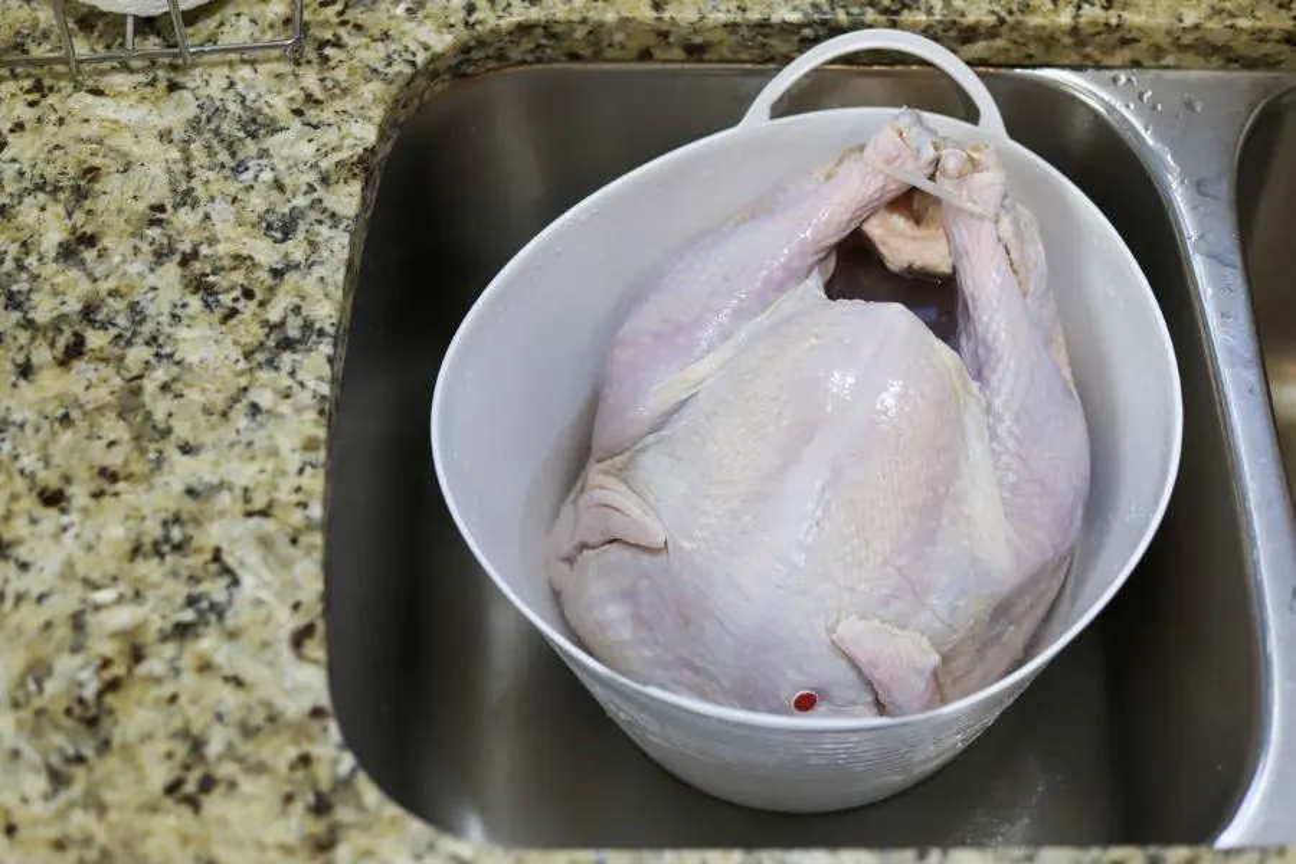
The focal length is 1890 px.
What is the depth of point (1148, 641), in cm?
89.6
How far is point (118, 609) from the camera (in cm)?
74.6
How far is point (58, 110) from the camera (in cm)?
88.6
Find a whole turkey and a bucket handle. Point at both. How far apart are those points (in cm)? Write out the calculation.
Whole turkey: at (833, 455), depth: about 78.9 cm
Bucket handle: at (877, 43), depth: about 85.9 cm
Difference across the image: about 18.9 cm
Depth difference = 85.9 - 78.9 = 7.0 cm
Straight-line distance = sqrt(difference across the image^2 + depth difference^2) = sqrt(18.9^2 + 7.0^2) = 20.2 cm
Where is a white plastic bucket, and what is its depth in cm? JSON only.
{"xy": [576, 324], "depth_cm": 89.6}
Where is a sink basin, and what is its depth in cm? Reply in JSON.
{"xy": [506, 684], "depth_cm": 95.1}
